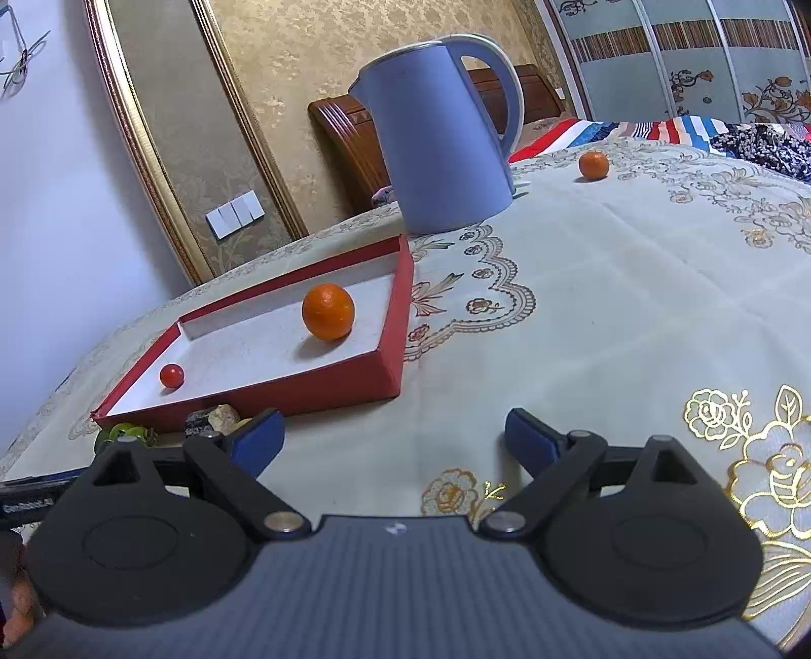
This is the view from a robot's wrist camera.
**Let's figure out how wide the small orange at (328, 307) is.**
roughly 0.040 m

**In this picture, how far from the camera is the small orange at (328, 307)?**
roughly 0.277 m

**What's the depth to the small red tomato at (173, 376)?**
roughly 0.338 m

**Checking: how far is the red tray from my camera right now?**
roughly 0.352 m

